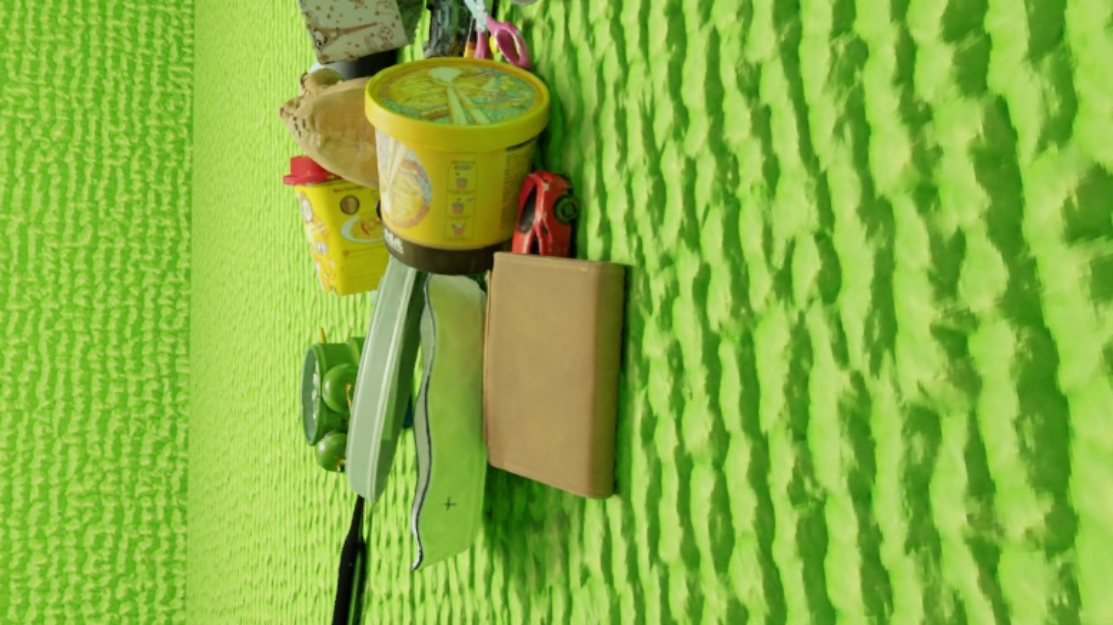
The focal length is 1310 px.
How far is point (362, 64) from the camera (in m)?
1.233
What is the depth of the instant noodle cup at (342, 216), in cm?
114.8
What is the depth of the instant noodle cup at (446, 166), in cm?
86.6
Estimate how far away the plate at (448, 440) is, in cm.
89.6
